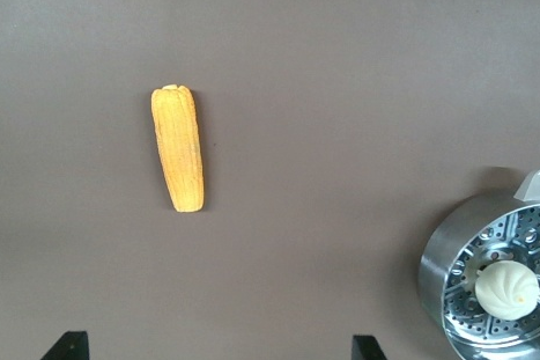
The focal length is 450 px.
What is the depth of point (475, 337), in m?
0.64
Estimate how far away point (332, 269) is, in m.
0.62
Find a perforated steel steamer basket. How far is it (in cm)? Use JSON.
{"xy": [436, 285], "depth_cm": 56.1}
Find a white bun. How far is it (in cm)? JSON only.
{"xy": [507, 289], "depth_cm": 57.7}
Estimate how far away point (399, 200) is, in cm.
59.9
